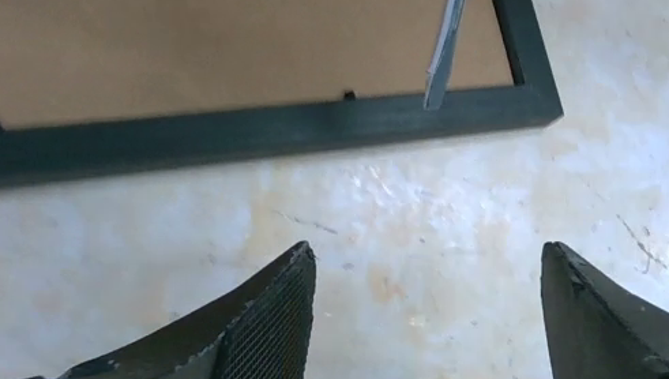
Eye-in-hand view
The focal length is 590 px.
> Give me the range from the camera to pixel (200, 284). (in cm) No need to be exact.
Approximately 21 centimetres.
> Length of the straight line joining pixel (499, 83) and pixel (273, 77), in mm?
Approximately 92 millimetres.
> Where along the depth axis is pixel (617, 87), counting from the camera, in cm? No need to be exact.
Approximately 26 centimetres.
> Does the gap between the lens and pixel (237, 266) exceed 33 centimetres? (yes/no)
No.
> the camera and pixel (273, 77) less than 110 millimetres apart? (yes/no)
No.
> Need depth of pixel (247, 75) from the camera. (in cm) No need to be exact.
Approximately 22 centimetres.
